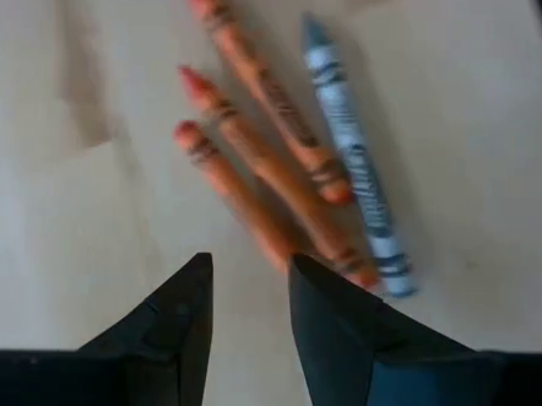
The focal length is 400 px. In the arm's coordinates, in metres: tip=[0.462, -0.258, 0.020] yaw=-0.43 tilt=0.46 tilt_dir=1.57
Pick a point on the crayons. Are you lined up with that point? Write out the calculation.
Crayons: at (305, 150)
Going straight down, the gripper lands at: (262, 266)
Gap right in the image ≈ 0.014 m
Gap up in the image ≈ 0.036 m
Image right, in the arm's axes = (cos(yaw), sin(yaw)) = (cos(-0.43), sin(-0.43)) = (0.909, -0.417)
Image up, in the arm's axes = (-sin(yaw), cos(yaw)) = (0.417, 0.909)
Move = gap right × image right + gap up × image up = 0.014 × (0.909, -0.417) + 0.036 × (0.417, 0.909) = (0.028, 0.027) m
Goal = tip + move = (0.462, -0.258) + (0.028, 0.027) = (0.490, -0.231) m
Length of the move = √(0.028² + 0.027²) = 0.039 m
Lined up (within 0.02 m)? 0.039 ≥ 0.02, so no
